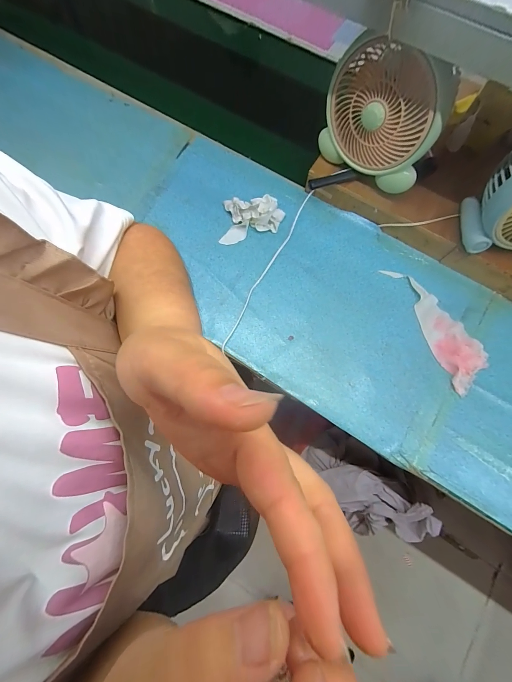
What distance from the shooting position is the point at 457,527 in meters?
1.146

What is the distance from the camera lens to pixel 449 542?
3.820ft

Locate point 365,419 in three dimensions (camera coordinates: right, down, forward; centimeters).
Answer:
(21.7, 15.6, 56.1)

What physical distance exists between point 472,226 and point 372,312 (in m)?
0.237

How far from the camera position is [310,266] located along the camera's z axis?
63.9 cm

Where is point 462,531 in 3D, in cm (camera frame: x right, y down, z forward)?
(83.1, 76.7, 114.5)

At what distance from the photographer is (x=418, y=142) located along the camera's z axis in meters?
0.482

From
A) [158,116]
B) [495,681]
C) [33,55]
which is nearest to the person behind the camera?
[158,116]

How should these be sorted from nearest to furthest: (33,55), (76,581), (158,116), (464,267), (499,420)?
(76,581)
(499,420)
(464,267)
(158,116)
(33,55)

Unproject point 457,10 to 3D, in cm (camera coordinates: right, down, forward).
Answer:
(22.4, -36.8, 31.6)

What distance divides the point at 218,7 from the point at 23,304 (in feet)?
4.108

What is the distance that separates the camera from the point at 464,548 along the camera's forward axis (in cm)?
115.5

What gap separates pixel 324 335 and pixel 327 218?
27.9 centimetres

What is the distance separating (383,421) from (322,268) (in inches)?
13.57

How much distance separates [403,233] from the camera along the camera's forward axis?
2.047ft

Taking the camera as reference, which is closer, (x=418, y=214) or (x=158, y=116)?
(x=418, y=214)

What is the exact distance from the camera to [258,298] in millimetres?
627

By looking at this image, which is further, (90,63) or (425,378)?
(90,63)

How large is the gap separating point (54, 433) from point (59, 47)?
4.653 ft

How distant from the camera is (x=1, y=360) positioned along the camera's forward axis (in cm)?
14.1

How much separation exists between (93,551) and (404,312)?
63.0 cm

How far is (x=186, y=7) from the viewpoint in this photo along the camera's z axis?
0.919 meters

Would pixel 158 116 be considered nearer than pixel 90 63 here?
Yes
